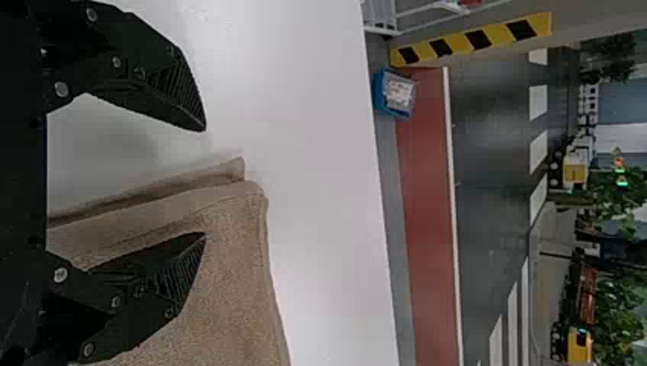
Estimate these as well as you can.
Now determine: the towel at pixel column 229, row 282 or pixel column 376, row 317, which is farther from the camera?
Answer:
I'd go with pixel column 376, row 317.
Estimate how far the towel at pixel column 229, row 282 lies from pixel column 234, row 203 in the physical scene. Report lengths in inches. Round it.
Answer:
~2 inches
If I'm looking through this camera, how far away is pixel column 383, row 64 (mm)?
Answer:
That's 1918 millimeters.
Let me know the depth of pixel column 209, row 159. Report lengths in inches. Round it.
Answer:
Maybe 9 inches.
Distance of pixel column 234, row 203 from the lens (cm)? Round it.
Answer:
Roughly 23 centimeters.
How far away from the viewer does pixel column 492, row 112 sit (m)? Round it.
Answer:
Roughly 3.73 meters from the viewpoint.
